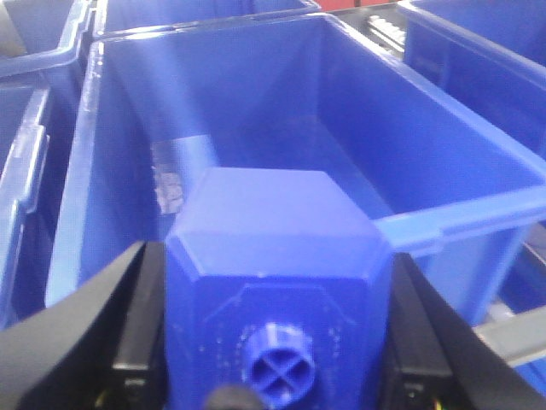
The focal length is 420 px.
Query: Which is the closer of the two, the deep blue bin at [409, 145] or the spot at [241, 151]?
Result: Looks like the deep blue bin at [409, 145].
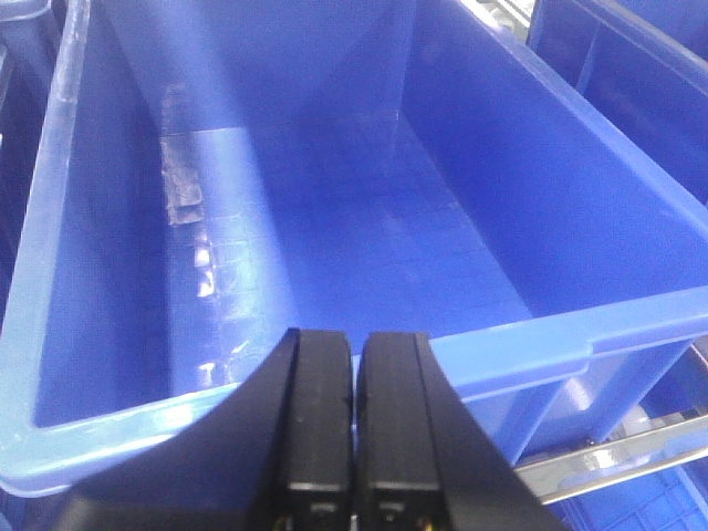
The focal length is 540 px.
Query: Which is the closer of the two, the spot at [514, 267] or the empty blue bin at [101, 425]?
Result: Looks like the empty blue bin at [101, 425].
